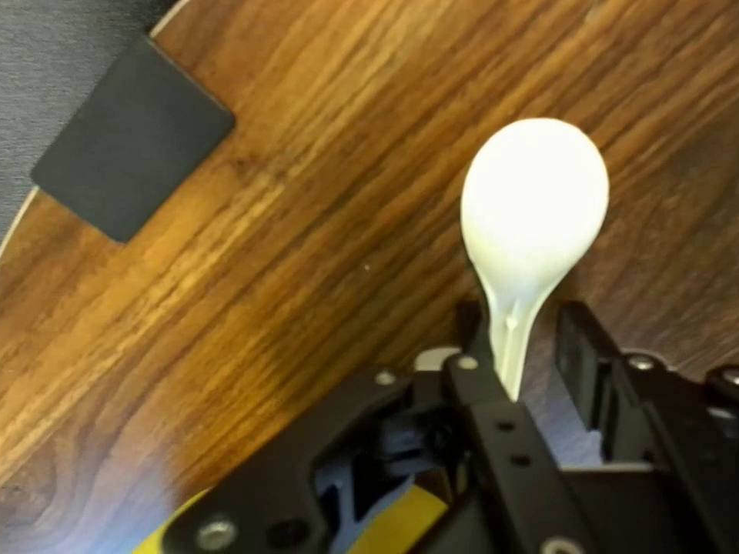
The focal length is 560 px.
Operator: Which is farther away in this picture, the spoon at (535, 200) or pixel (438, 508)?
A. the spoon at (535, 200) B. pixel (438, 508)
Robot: B. pixel (438, 508)
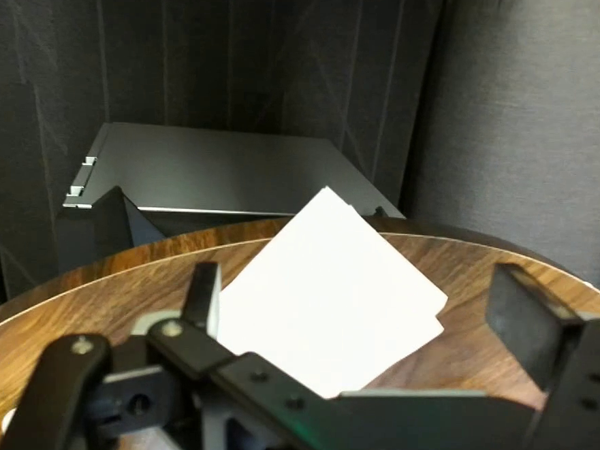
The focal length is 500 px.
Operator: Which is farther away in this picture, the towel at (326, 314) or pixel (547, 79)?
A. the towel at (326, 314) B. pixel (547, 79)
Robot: B. pixel (547, 79)
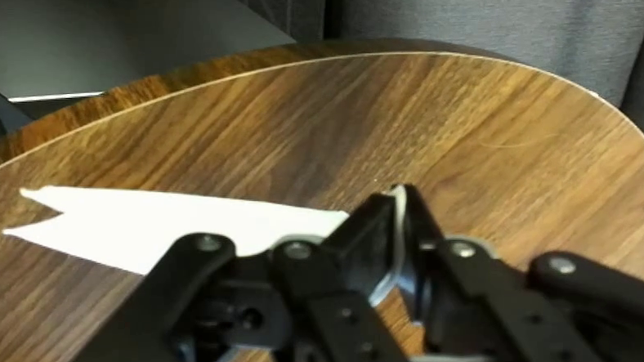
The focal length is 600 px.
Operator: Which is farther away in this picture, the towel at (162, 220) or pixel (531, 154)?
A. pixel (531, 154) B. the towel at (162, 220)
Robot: A. pixel (531, 154)
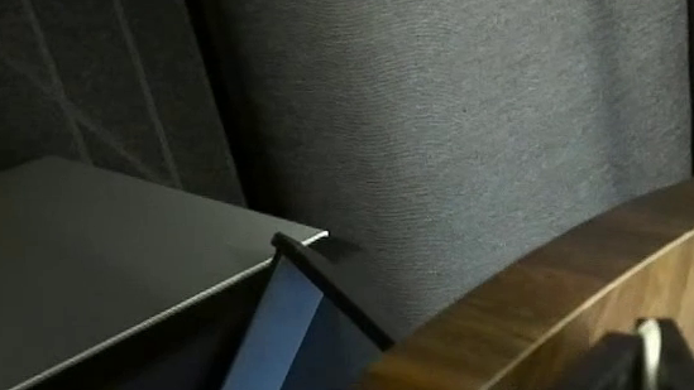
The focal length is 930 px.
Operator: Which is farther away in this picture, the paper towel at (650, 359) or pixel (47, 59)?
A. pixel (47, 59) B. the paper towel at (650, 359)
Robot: A. pixel (47, 59)
